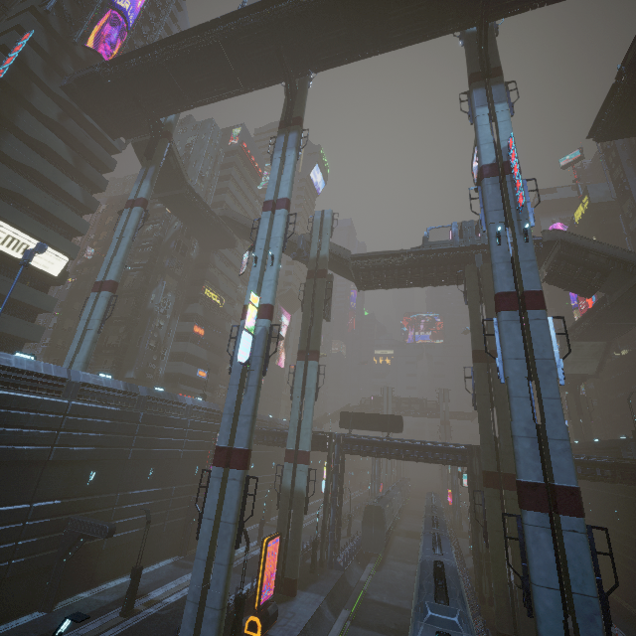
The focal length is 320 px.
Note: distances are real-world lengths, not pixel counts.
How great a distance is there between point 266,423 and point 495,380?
33273mm

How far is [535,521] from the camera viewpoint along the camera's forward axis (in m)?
13.0

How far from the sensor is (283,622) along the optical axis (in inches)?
806

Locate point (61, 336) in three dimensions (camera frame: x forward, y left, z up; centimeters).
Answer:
(4619, 3731, -267)

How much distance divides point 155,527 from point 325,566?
1615cm

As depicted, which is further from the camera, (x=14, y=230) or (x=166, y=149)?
(x=166, y=149)

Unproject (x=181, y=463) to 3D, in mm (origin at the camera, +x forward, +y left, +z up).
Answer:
(30688, 13186, -14049)

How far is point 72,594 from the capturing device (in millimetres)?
21062

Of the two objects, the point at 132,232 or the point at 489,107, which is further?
the point at 132,232

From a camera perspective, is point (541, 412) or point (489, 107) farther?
point (489, 107)

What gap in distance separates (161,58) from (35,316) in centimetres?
2657

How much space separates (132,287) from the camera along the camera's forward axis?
44469mm

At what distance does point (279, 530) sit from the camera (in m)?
25.7

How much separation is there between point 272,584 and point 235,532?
838cm

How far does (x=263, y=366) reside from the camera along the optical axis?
19.9 metres

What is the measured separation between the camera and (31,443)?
18984 millimetres

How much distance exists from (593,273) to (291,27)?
107 ft

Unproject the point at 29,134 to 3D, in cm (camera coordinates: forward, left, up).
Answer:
(2939, 2668, 1695)

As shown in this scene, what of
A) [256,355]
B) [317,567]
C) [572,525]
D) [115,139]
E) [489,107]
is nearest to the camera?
[572,525]

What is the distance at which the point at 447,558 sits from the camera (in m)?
23.5

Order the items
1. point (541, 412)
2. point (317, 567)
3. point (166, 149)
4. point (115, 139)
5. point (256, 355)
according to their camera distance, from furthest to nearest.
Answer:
point (115, 139), point (166, 149), point (317, 567), point (256, 355), point (541, 412)

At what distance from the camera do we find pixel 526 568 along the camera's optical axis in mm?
12773

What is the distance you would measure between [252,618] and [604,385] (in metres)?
60.9
